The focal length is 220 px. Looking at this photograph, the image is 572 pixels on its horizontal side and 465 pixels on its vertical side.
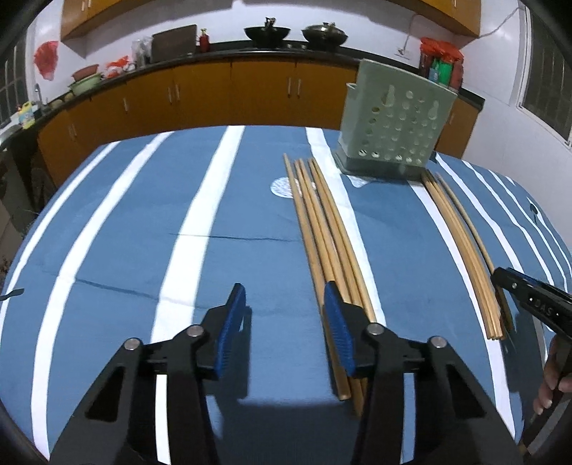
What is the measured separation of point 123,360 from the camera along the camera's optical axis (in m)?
0.052

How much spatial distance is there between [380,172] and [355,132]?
2.79 inches

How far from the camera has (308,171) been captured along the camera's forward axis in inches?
10.19

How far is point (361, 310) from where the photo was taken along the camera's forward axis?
0.305ft

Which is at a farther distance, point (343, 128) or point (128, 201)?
point (343, 128)

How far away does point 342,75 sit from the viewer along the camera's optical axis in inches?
41.80

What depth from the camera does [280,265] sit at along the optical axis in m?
0.165

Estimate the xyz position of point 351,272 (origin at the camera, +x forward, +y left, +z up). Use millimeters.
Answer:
(159, -50, -30)

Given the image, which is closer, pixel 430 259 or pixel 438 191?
pixel 430 259

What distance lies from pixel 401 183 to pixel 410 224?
0.083 metres

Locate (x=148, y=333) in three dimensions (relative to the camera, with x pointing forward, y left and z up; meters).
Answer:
(0.117, 0.093, -0.068)

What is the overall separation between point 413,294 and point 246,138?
0.297 meters

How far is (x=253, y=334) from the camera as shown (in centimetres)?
12.7

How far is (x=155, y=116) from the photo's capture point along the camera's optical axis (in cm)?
116.2

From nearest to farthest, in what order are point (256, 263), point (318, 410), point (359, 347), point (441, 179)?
point (359, 347), point (318, 410), point (256, 263), point (441, 179)

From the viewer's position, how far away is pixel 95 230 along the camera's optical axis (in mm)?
170

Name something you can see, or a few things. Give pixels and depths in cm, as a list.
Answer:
- blue striped table (118, 222): 18.1 cm

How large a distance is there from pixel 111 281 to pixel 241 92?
134.2 cm
